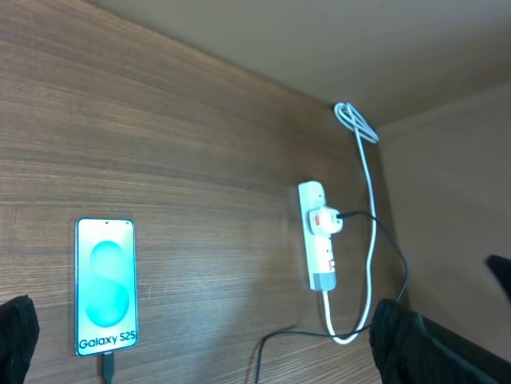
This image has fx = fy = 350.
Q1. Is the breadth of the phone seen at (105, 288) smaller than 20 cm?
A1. yes

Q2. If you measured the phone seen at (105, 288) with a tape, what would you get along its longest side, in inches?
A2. At its longest, the phone seen at (105, 288) measures roughly 5.6 in.

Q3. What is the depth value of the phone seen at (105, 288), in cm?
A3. Measured from the camera, the phone seen at (105, 288) is 38.4 cm away.

